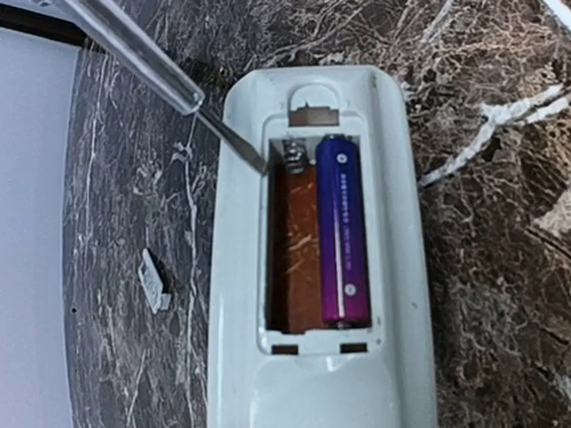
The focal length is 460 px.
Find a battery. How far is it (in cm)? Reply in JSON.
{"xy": [345, 296], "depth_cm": 9.2}
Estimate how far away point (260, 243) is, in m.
0.096
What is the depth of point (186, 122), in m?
0.305
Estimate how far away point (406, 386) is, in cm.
8.5
